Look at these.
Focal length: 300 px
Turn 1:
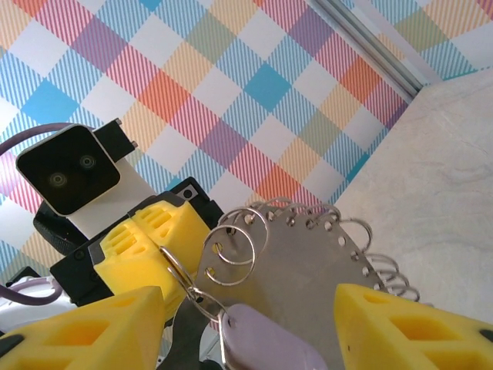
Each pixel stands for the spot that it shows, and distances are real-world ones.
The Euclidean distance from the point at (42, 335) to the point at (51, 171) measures 12.4 centimetres.
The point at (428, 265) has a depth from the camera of 40.9 centimetres.
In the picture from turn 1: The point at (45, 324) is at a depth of 6.8 centimetres.
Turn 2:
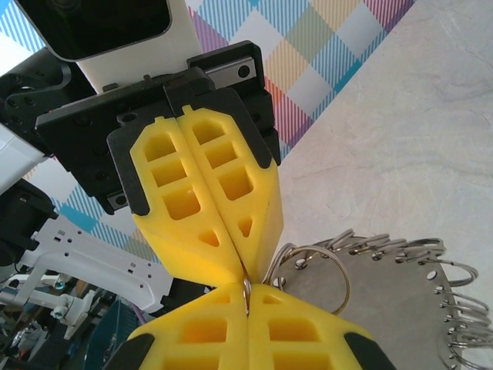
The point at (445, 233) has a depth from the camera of 33.4 centimetres.
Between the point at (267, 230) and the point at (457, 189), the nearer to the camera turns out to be the point at (267, 230).
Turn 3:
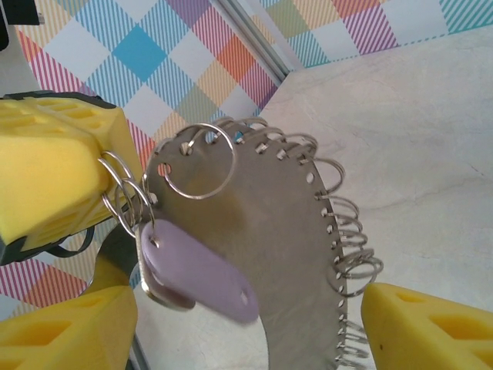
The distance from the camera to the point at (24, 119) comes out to 9.5 centimetres.
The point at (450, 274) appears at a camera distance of 28.6 centimetres.
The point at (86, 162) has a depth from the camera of 8.3 centimetres.
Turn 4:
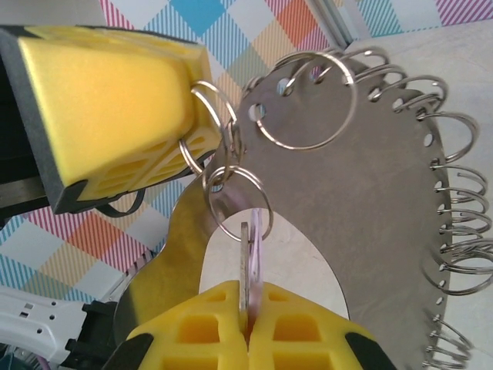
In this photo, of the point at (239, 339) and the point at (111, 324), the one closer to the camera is the point at (239, 339).
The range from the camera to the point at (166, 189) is 72.1 centimetres.
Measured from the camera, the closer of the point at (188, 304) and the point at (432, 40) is the point at (188, 304).
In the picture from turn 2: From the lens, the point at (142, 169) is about 10.1 centimetres away.
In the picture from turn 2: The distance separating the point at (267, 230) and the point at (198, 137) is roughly 4.3 centimetres.
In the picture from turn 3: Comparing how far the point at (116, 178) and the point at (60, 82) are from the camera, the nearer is the point at (116, 178).
